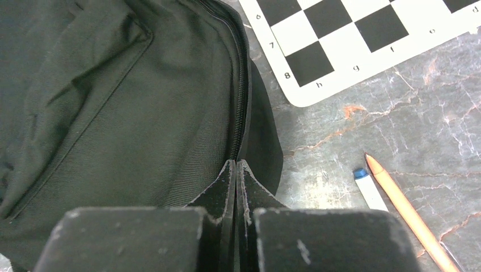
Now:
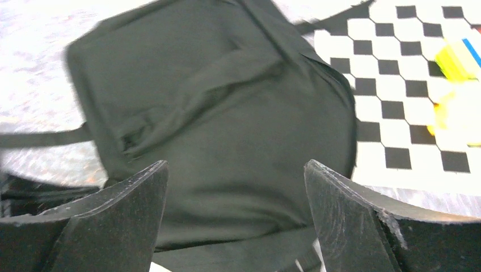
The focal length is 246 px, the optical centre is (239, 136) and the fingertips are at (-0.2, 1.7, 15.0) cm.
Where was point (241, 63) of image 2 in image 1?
[81, 40]
